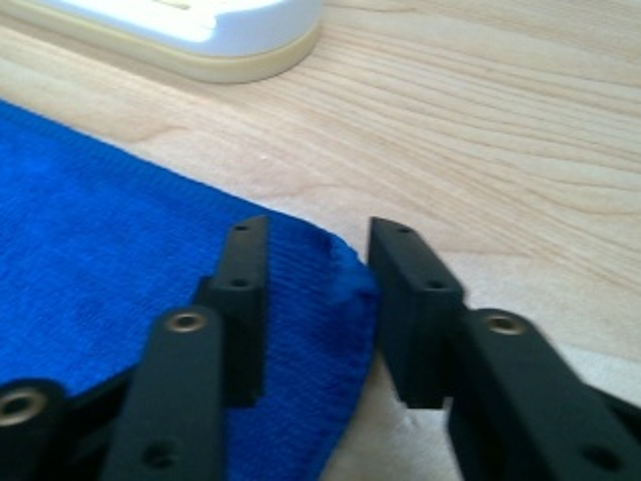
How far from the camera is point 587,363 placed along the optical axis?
0.109 metres

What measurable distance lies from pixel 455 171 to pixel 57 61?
147 mm

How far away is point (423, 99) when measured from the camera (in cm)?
15.2

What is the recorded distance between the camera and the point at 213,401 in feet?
0.174

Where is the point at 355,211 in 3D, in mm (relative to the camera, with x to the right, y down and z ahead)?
(10, -8, 126)

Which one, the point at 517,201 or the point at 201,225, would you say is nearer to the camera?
the point at 201,225

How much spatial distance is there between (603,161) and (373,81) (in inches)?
3.02

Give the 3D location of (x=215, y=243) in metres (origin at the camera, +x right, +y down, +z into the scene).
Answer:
(-0.025, 0.001, 0.099)

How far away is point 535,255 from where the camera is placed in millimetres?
123

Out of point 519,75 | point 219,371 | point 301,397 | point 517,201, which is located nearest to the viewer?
point 219,371

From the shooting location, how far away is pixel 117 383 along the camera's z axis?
2.44 inches

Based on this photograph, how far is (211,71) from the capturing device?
145mm

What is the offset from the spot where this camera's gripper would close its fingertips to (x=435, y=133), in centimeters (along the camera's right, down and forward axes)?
(3.8, -4.1, 3.1)

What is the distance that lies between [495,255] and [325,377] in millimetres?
62

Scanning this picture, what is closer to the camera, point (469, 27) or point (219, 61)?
point (219, 61)

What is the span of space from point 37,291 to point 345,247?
0.082 m

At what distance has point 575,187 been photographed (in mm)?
135

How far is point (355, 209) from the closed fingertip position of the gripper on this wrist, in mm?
24

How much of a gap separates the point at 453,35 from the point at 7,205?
16.6 cm

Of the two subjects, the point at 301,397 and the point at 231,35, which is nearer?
the point at 301,397

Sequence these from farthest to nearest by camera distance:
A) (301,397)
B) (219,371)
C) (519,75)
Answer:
1. (519,75)
2. (301,397)
3. (219,371)

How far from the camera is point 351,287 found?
0.092m

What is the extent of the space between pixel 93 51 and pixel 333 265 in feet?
0.432

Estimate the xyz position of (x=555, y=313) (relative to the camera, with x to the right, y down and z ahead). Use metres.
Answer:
(0.059, 0.018, 0.114)

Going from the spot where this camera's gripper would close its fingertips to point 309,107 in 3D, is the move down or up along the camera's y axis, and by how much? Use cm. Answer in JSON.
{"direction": "up", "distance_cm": 5.1}

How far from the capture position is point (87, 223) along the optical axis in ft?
0.389

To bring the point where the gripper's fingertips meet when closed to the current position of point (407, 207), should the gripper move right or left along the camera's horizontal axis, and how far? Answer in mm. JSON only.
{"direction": "right", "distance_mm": 26}
